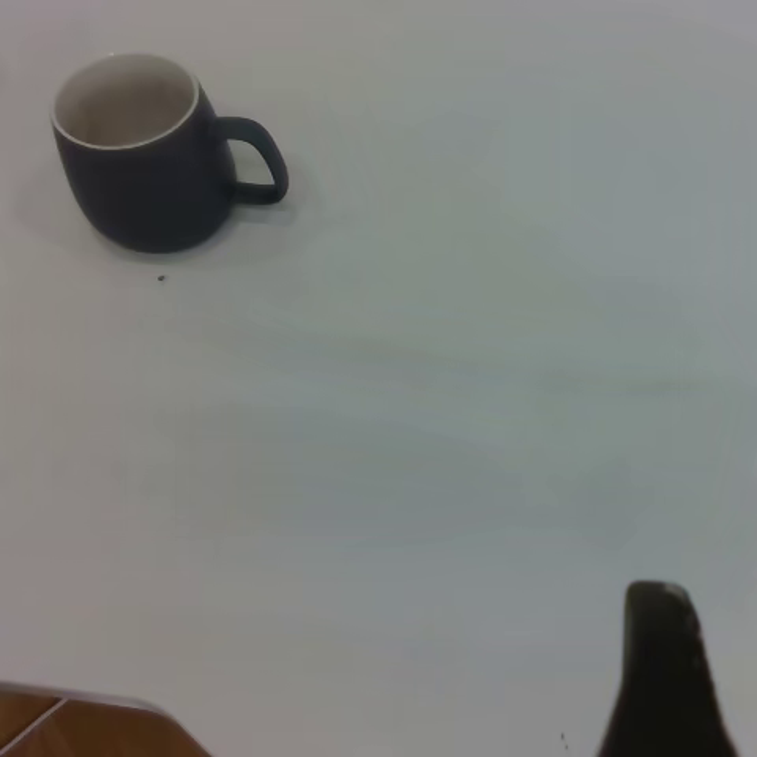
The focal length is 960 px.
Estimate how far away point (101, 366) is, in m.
0.544
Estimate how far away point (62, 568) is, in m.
0.483
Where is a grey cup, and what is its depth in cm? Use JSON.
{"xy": [142, 156], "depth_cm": 51.5}
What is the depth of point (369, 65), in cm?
67.7
